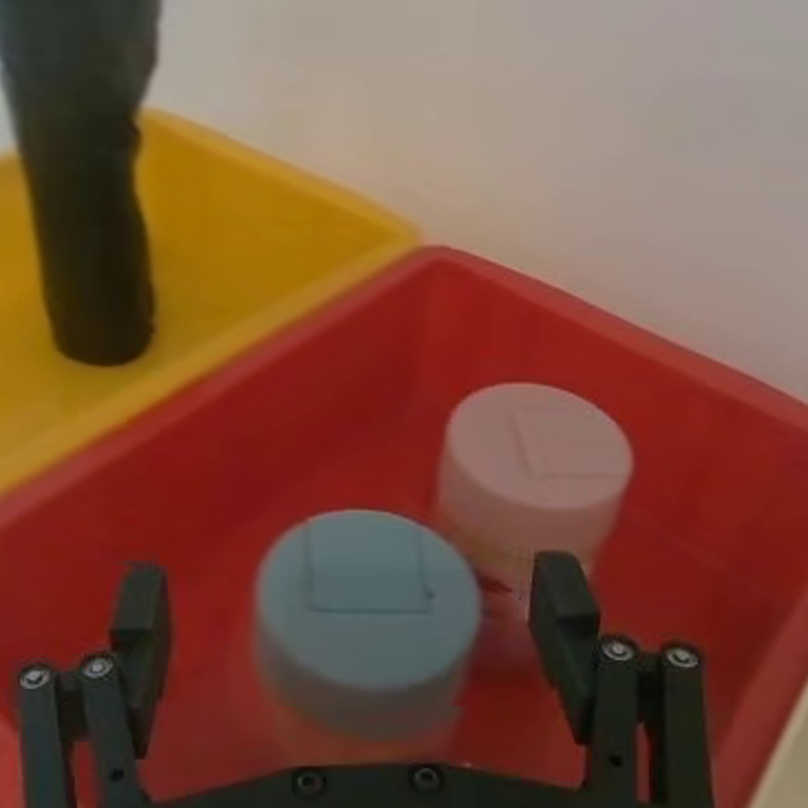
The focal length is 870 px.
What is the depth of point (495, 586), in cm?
23.9
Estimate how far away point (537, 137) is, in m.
0.388
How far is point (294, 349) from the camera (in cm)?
30.2
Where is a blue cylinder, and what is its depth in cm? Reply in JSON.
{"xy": [367, 619], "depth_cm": 18.7}
